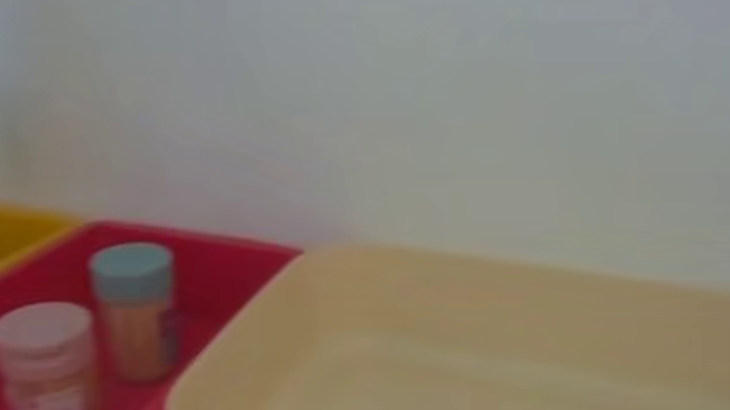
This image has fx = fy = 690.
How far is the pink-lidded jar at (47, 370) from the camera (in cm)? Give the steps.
True size: about 4.6 cm
Endpoints: (0, 374), (95, 366)
Size in the image = sqrt((95 - 0)^2 + (374 - 366)^2) = 95 px
Depth = focal length * true size / size in the image = 690 * 4.6 / 95 = 33.4 cm
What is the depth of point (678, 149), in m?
0.392
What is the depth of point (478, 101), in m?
0.417
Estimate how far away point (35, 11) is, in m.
0.487
